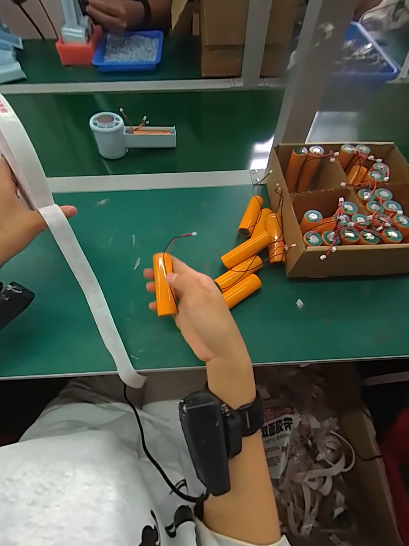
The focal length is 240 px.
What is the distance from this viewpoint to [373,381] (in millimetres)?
604

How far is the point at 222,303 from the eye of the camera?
225 millimetres

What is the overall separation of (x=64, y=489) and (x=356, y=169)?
1.625ft

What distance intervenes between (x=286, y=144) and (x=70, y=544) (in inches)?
18.38

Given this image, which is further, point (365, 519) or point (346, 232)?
point (365, 519)

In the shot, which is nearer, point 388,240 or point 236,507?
point 236,507

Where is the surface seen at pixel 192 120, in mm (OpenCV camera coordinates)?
(-33, -415, 651)

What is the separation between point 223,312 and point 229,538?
0.621ft

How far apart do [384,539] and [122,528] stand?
27.82 inches

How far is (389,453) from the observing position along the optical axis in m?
0.591

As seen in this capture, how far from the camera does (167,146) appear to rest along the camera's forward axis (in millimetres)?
475

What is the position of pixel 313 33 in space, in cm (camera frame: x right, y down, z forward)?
(11.9, -26.0, 25.9)

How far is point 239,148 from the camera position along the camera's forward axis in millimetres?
711

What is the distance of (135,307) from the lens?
0.321 meters

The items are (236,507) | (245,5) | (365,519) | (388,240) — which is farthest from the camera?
(365,519)

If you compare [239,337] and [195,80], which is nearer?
[239,337]

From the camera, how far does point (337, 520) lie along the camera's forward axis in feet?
2.011

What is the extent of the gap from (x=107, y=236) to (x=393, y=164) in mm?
456

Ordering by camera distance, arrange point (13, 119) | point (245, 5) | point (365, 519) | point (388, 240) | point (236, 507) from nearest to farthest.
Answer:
point (236, 507) < point (13, 119) < point (388, 240) < point (245, 5) < point (365, 519)

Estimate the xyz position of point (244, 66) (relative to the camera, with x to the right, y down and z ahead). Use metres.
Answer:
(0.099, -0.508, 0.586)

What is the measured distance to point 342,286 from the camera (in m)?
0.331

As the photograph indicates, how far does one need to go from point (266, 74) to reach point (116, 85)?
14.75 inches

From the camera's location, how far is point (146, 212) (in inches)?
15.75
